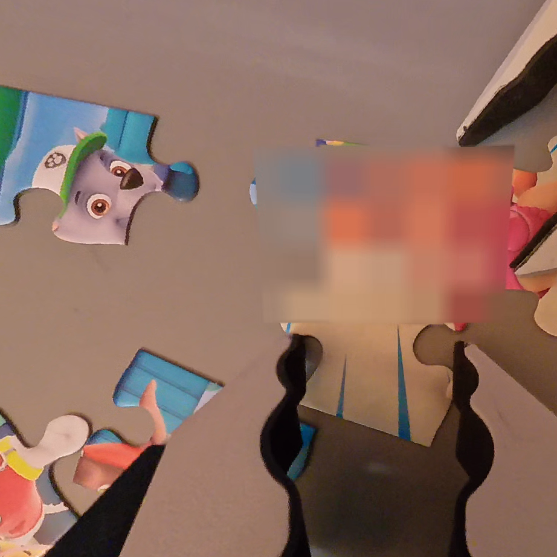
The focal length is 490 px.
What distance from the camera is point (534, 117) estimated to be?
0.168 metres

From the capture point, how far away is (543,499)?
67 mm

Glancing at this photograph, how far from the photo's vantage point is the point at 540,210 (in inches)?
6.12

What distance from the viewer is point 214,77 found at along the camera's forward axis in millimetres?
192

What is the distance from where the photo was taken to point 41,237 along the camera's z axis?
0.182 m

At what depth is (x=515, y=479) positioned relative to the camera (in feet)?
0.239
